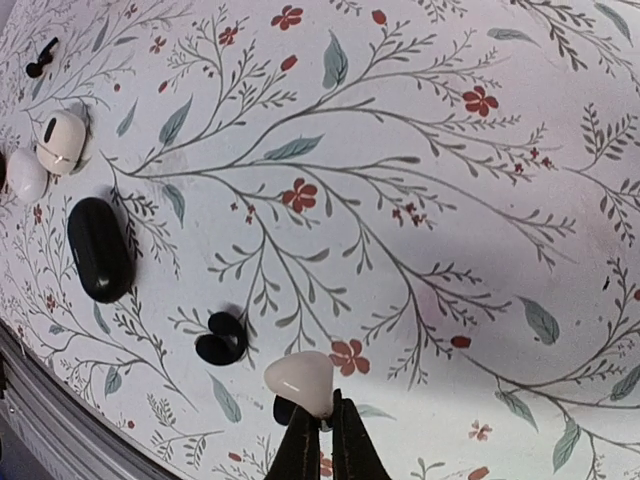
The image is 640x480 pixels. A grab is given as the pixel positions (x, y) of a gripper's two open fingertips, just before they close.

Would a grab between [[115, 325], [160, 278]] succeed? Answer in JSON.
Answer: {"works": false, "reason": "slips"}

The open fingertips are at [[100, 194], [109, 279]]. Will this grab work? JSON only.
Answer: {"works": false, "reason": "finger_hits_object"}

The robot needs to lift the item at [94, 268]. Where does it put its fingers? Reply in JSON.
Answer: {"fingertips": [[108, 309], [114, 186]]}

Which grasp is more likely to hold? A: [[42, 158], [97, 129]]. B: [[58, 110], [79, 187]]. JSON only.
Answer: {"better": "B", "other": "blocked"}

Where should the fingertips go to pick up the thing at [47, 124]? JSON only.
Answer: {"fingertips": [[57, 187], [80, 99]]}

